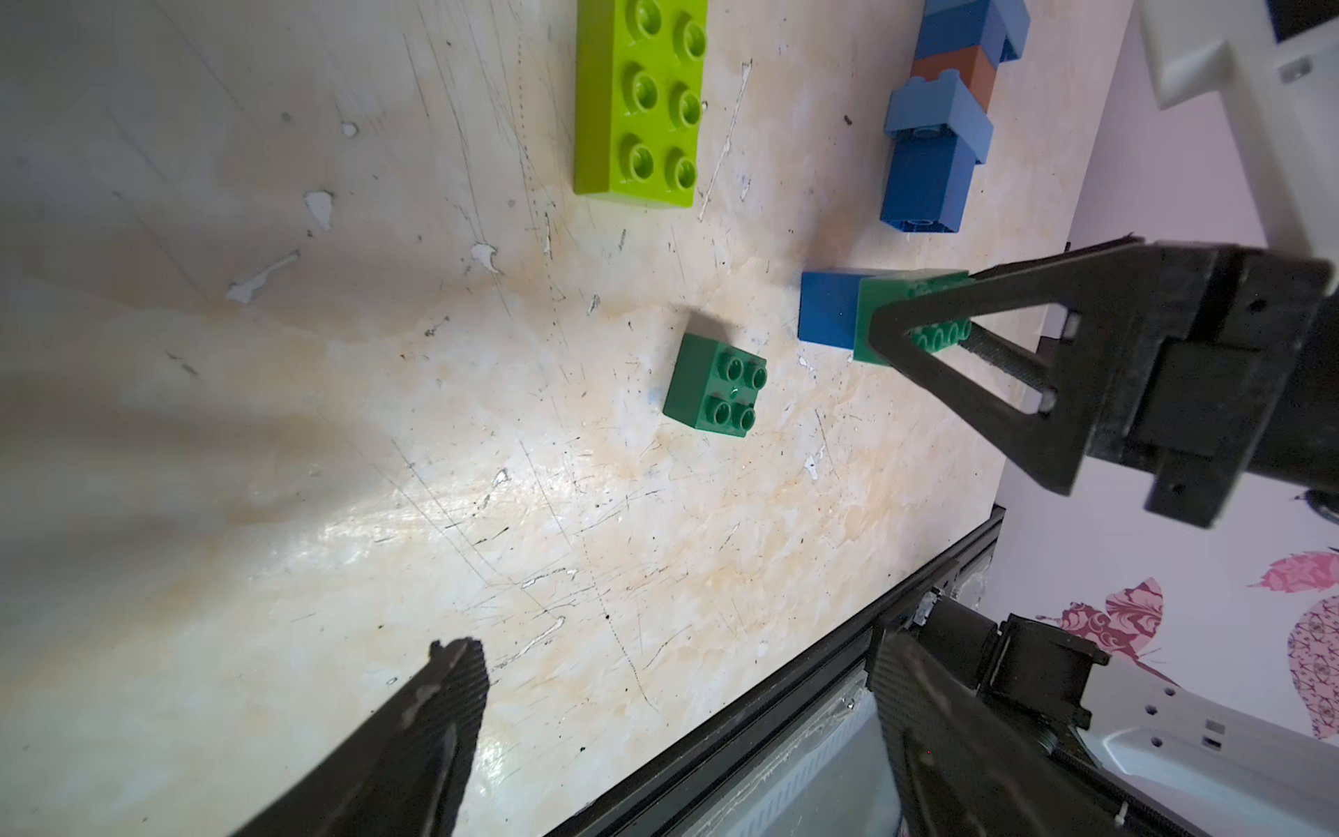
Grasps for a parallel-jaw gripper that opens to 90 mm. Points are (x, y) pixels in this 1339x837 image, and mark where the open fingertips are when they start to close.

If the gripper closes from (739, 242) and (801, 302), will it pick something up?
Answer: No

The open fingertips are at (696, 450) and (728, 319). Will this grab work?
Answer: Yes

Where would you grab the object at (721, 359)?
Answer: [[694, 442], [721, 325]]

